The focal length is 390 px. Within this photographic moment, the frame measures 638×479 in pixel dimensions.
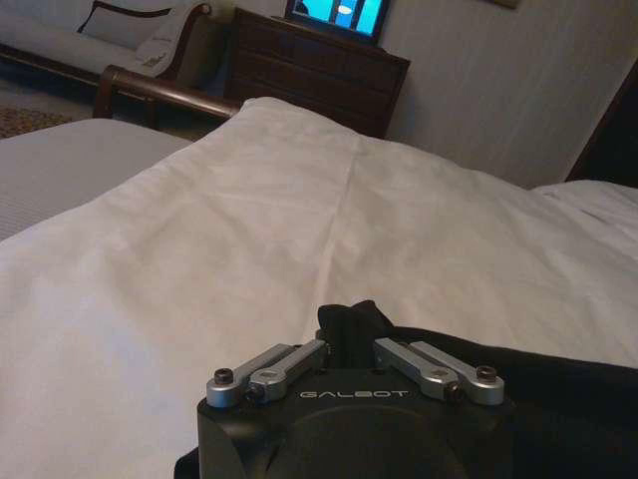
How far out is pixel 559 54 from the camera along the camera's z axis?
2783mm

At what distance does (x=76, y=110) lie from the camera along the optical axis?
2587mm

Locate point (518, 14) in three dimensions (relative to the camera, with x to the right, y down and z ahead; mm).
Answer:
(1381, -1597, 2706)

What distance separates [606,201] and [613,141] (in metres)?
2.170

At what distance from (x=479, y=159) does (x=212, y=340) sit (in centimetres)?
325.2

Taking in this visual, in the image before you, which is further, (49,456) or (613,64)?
(613,64)

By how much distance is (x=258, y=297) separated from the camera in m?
0.356

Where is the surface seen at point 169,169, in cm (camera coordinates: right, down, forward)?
(-22.8, -11.4, 59.4)

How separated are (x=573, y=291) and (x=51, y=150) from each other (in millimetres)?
1127

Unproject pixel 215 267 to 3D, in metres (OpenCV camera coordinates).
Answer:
(-0.102, 0.023, 0.383)

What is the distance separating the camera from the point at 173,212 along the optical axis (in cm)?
46.7

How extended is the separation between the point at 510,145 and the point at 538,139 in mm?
209

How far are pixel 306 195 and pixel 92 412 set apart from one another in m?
0.435

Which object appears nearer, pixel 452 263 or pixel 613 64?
pixel 452 263

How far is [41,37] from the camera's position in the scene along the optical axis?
242.7 centimetres

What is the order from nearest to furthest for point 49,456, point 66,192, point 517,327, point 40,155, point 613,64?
1. point 49,456
2. point 517,327
3. point 66,192
4. point 40,155
5. point 613,64

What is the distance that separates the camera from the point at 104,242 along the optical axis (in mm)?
367

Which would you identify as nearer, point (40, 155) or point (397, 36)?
point (40, 155)

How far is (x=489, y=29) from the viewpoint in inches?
108.64

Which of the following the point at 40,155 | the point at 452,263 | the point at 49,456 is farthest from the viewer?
the point at 40,155

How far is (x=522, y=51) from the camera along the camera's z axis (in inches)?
110.15

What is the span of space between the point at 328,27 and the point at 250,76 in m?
0.735

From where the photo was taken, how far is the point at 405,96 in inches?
117.89
